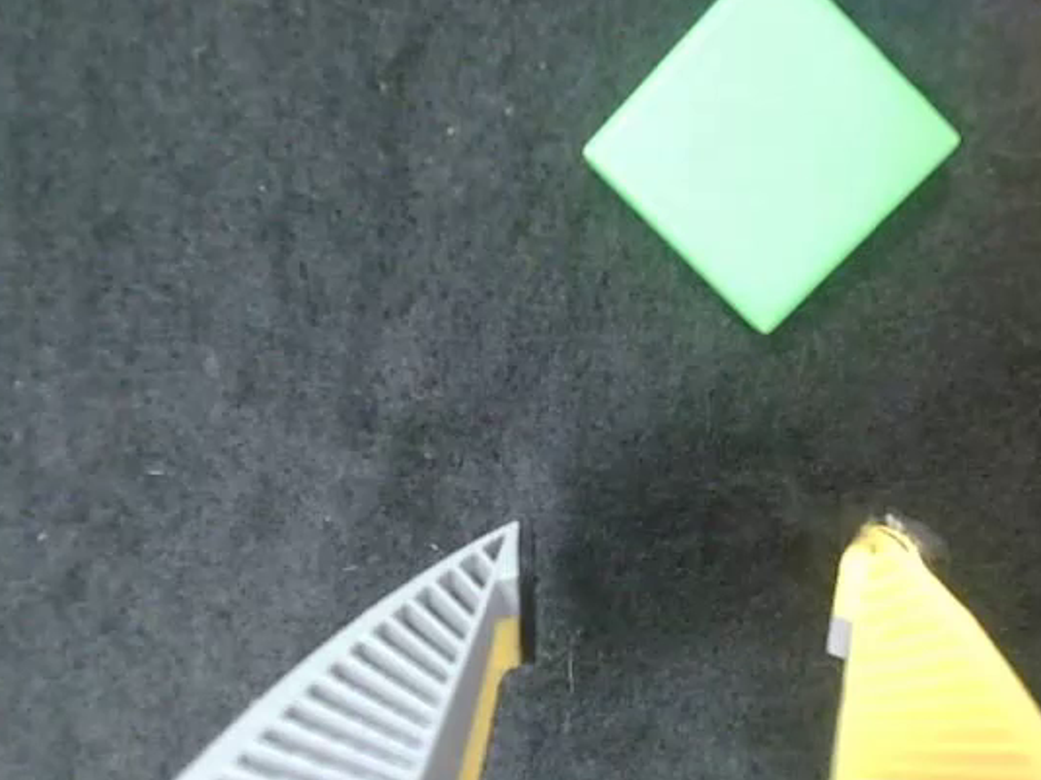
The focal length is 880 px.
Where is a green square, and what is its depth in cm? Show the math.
Position in the image: (771, 142)
Edge pixels: (666, 242), (869, 40)
Size in pixels = √((869 − 666)² + (242 − 40)²) = 286 px
Real size ≈ 3.5 cm
Depth = focal length × real size ÷ size in pixels = 880 × 3.5 ÷ 286 = 10.8 cm
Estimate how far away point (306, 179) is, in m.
0.13
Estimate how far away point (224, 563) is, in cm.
13.6
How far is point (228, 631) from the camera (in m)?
0.14
